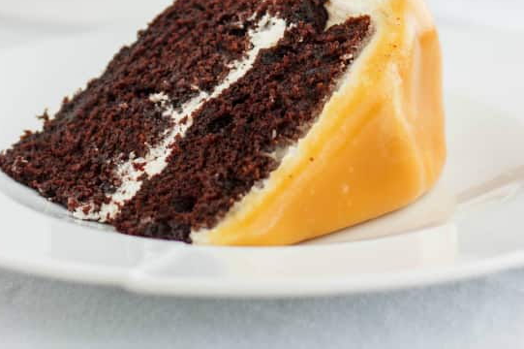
Measured from the camera, the cake at (256, 103) is sixty-one centimetres away.
